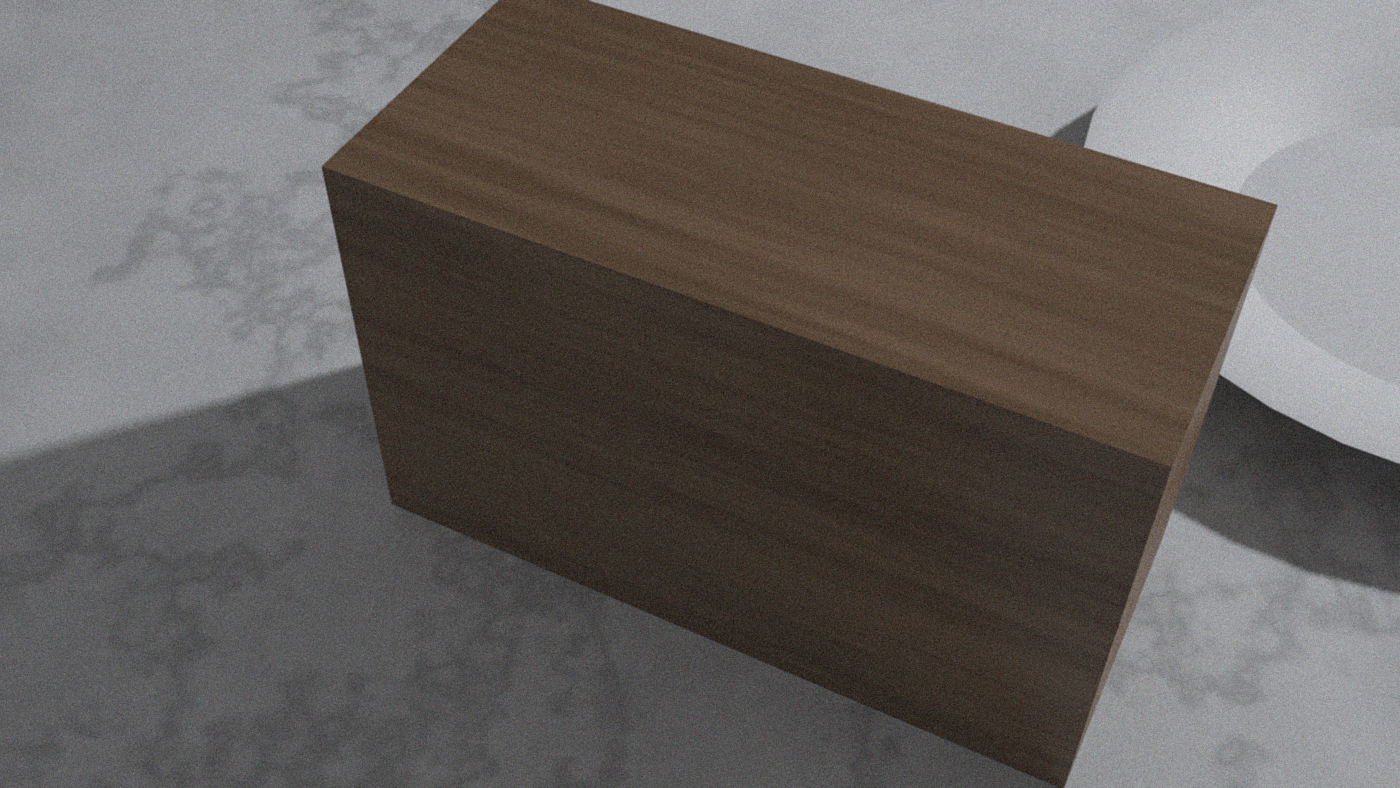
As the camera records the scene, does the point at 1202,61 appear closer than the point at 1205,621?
No

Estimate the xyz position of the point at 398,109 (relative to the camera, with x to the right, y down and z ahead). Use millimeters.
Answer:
(-50, -47, 267)

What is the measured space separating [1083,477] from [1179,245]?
45 mm

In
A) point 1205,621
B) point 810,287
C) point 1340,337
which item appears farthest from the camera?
point 1340,337

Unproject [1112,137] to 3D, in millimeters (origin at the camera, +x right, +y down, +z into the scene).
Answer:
(95, -59, 372)

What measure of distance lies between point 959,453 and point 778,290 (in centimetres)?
3.5

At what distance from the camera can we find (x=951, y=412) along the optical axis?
0.743 ft

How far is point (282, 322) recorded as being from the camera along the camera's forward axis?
353 millimetres

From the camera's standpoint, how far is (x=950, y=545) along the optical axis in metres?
0.246

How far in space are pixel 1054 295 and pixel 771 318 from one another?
1.66 inches

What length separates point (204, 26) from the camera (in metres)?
0.430

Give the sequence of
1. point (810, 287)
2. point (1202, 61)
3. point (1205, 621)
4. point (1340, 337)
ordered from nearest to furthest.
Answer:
point (810, 287) < point (1205, 621) < point (1340, 337) < point (1202, 61)

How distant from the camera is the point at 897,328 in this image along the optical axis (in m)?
0.232

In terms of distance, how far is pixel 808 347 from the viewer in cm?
23.1

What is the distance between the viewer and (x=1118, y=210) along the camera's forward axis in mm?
250

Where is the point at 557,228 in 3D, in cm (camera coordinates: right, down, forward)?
(-2.2, -2.5, 24.6)

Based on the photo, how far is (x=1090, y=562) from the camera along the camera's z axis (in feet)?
0.767

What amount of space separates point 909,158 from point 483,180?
0.068 m

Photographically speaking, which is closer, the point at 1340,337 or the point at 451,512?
the point at 451,512

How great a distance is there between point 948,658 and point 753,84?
0.332 ft

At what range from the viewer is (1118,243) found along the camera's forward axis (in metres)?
0.245

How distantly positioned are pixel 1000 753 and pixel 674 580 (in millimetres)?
64

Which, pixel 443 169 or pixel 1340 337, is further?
pixel 1340 337
